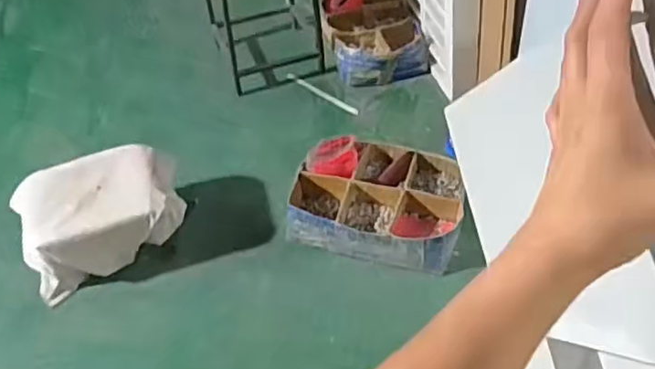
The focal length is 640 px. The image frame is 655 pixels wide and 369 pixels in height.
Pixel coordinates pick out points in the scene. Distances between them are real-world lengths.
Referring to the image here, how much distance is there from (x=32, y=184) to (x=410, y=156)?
2.597 feet

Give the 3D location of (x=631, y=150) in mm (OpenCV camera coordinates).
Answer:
(134, -15, 269)

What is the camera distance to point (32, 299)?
1.358 meters

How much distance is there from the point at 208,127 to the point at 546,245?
5.086 feet

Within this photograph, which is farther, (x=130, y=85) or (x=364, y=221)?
(x=130, y=85)

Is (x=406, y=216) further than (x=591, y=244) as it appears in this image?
Yes

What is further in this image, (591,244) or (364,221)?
(364,221)

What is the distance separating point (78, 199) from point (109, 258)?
13.5 cm

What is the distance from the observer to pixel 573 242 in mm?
264

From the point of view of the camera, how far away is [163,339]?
1.348m

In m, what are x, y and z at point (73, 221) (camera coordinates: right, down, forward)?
(-0.498, 0.072, 1.333)

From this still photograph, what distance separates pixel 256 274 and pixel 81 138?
0.671 metres

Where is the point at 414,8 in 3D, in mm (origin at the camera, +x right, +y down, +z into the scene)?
(243, -491, 1751)

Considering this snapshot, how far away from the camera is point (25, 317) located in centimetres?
133.6

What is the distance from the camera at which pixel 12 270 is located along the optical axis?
55.27 inches

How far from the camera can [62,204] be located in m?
1.347

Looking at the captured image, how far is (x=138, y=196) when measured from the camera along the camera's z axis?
1345mm

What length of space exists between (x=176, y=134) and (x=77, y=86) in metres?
0.326

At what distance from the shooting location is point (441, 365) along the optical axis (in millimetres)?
251

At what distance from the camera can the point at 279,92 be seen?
69.68 inches

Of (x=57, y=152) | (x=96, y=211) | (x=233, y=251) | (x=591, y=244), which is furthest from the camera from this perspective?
(x=57, y=152)

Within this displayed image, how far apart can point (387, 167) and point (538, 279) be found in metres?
1.211

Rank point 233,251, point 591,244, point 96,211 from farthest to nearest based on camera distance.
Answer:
1. point 233,251
2. point 96,211
3. point 591,244
